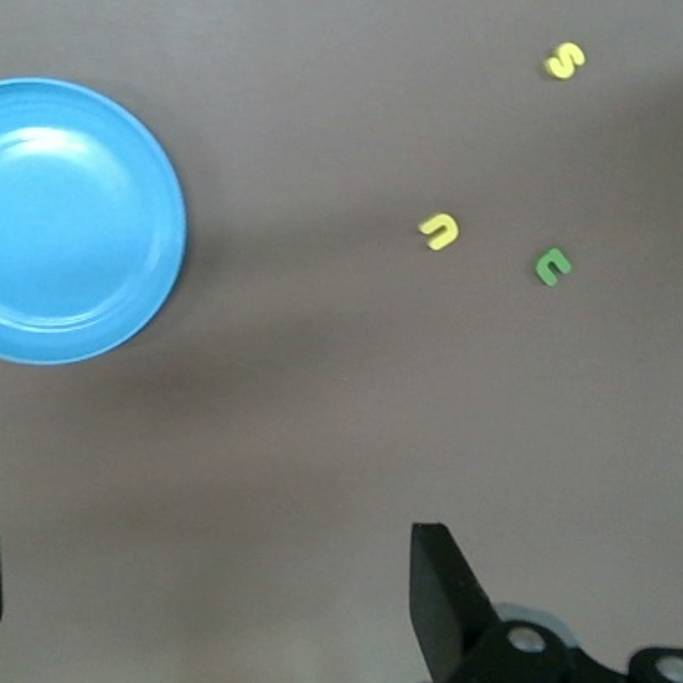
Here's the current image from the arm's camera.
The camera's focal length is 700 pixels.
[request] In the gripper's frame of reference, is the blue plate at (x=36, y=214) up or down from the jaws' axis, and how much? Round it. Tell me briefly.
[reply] Shift 8cm up.
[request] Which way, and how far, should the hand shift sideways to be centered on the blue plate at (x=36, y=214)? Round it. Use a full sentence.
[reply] I need to move sideways to line up with the blue plate at (x=36, y=214), and the move is 14cm to the left.
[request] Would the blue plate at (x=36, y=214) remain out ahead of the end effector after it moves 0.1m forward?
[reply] yes
